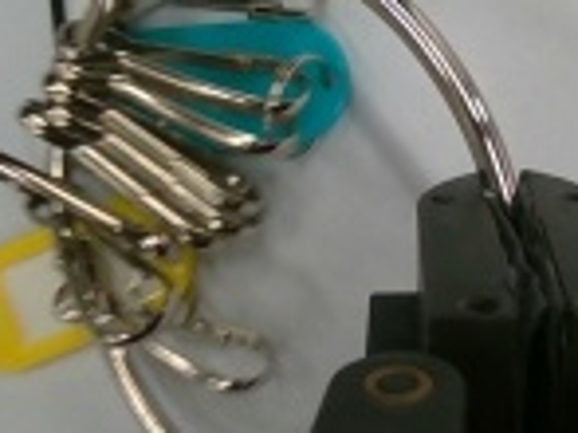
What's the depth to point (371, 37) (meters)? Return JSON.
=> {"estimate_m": 0.144}
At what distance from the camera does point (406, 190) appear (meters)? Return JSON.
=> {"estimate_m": 0.142}
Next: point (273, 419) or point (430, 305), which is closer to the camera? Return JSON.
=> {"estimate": "point (430, 305)"}
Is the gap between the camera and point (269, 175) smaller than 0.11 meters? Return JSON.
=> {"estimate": false}
